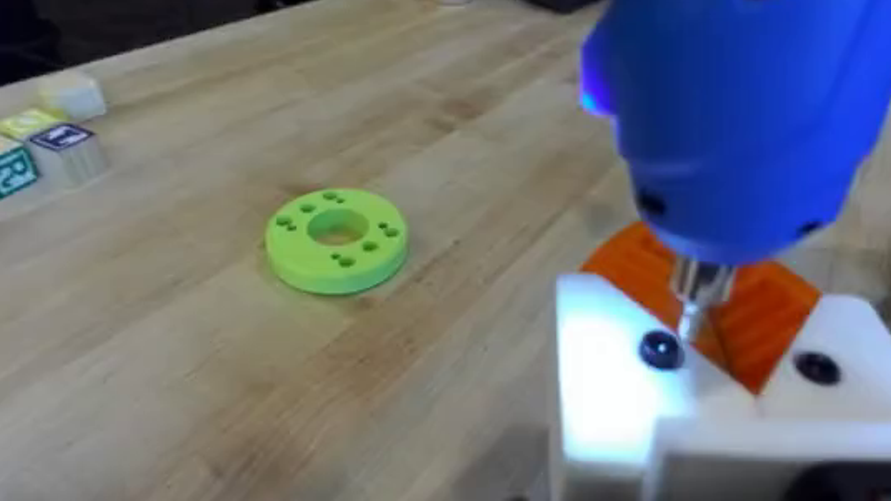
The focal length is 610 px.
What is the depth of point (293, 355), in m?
0.33
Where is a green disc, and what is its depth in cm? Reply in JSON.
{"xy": [338, 228], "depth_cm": 40.3}
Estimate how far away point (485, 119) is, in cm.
56.7
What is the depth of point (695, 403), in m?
0.11
